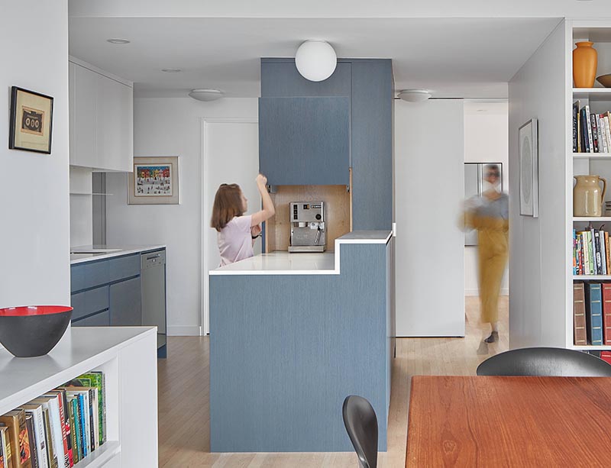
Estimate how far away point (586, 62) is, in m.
4.090
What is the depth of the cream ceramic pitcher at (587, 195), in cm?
407.8
